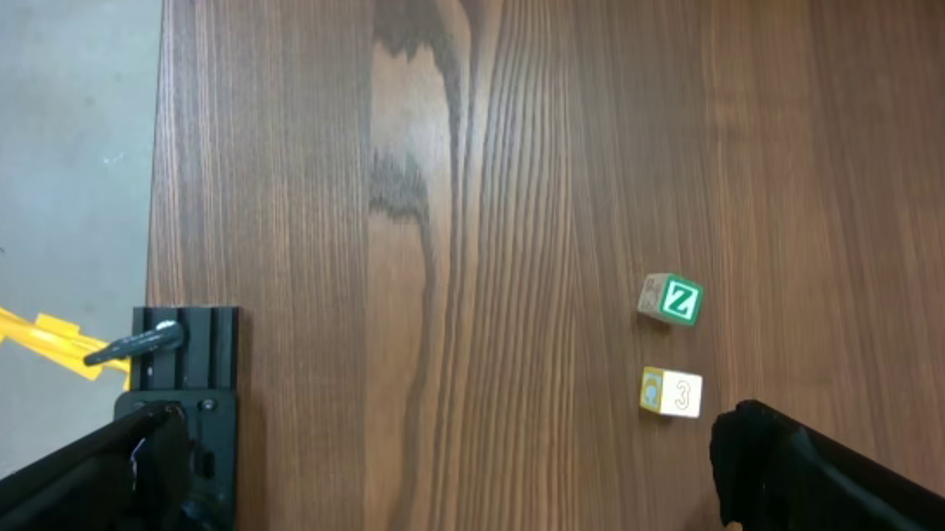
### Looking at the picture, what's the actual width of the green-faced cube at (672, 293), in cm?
Around 4.0 cm

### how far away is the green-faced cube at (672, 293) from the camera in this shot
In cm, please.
Around 39.9 cm

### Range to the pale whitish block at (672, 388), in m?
Around 0.392 m

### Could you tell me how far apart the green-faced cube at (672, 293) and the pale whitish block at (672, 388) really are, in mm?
Around 66 mm

